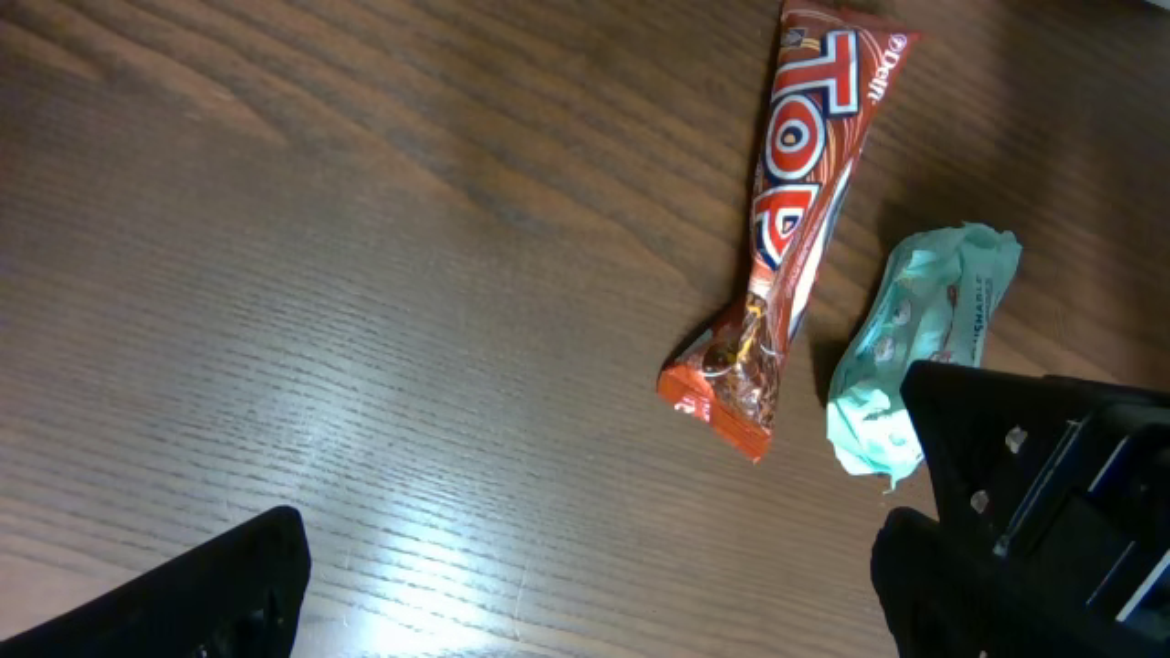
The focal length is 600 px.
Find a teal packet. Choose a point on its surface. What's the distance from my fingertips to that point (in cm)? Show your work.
Where the fingertips would meet: at (584, 540), depth ≈ 9.5 cm
Teal packet: at (953, 264), depth ≈ 23.9 cm
Forward = object depth - fingertip depth = 23.9 - 9.5 = 14.4 cm
Right of the fingertips ≈ 14.8 cm
Down from the fingertips ≈ -6.1 cm
Total distance = sqrt(forward^2 + right^2 + down^2) = sqrt(14.4^2 + 14.8^2 + (-6.1)^2) = 21.5 cm
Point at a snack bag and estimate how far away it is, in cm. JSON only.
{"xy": [843, 48], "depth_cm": 21.4}
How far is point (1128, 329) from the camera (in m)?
0.299
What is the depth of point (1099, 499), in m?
0.134
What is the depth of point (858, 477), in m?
0.287
